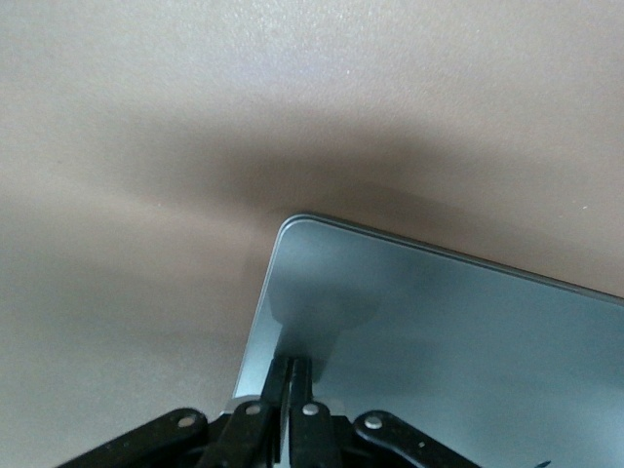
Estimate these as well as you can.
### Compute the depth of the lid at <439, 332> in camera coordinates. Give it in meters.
0.163

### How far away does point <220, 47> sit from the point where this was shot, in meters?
0.124

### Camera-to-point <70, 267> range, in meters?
0.152

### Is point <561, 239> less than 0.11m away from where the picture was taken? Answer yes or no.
no

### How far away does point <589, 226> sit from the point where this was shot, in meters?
0.151

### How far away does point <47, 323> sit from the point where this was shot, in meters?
0.162

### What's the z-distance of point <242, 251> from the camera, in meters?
0.151

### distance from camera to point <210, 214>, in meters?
0.145

